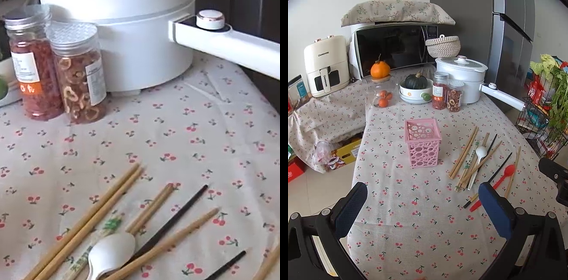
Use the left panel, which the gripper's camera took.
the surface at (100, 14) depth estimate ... 47 centimetres
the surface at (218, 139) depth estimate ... 47 centimetres
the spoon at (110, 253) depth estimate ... 32 centimetres
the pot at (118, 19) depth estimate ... 48 centimetres
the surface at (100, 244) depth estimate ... 33 centimetres
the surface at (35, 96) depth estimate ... 51 centimetres
